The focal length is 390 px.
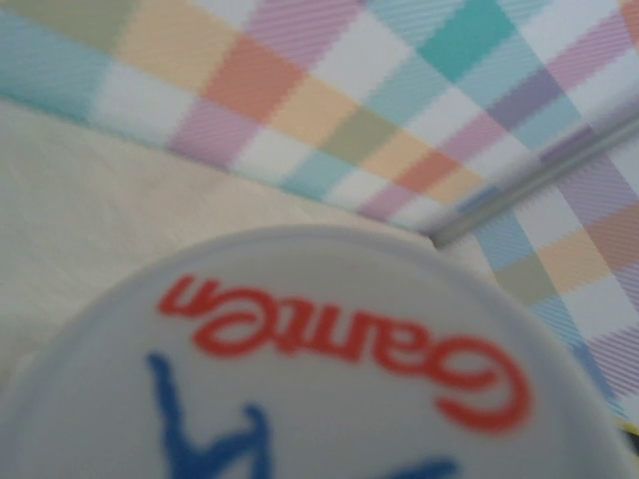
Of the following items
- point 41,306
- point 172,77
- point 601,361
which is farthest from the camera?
point 601,361

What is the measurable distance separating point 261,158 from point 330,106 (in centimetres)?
11.8

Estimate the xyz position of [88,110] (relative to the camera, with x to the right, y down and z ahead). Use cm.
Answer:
(-23.7, -13.7, 40.7)

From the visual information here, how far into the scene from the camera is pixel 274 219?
53.3 centimetres

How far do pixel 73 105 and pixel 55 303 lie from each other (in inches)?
8.48

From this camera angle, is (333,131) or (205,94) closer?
(205,94)

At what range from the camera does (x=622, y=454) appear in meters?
0.057

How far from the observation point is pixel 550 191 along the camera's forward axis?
0.724 meters

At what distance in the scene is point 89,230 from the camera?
13.93 inches

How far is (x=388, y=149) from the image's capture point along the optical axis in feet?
1.903

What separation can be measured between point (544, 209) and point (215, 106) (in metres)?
0.620

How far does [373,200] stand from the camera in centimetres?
69.2

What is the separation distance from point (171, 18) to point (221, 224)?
0.215 metres

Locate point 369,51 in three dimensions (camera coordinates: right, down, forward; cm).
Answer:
(6.2, -20.8, 42.8)

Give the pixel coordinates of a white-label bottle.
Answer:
[329, 379]

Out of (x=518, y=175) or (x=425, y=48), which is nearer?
(x=425, y=48)

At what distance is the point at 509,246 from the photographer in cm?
76.3

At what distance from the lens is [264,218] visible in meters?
0.520
